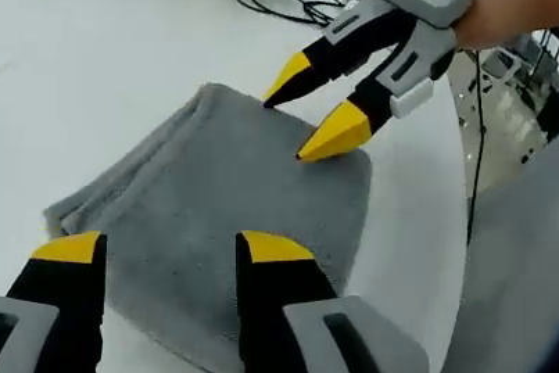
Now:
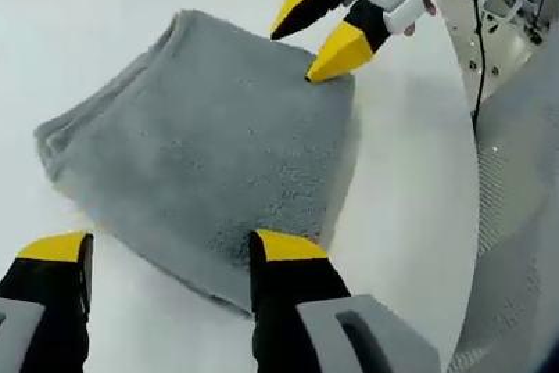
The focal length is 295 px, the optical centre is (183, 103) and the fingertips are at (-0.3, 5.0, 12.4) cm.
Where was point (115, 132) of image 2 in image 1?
[136, 214]
